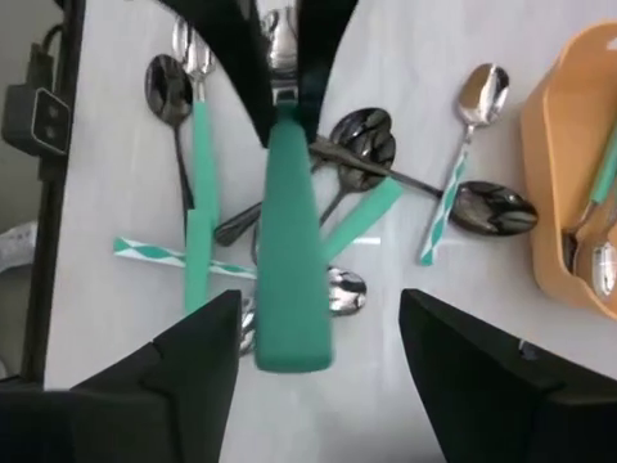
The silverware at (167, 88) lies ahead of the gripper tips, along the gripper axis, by twenty-seven centimetres.
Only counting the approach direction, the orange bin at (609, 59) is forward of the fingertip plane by twenty-five centimetres.
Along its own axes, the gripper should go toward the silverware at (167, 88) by ten centimetres left and five centimetres up.
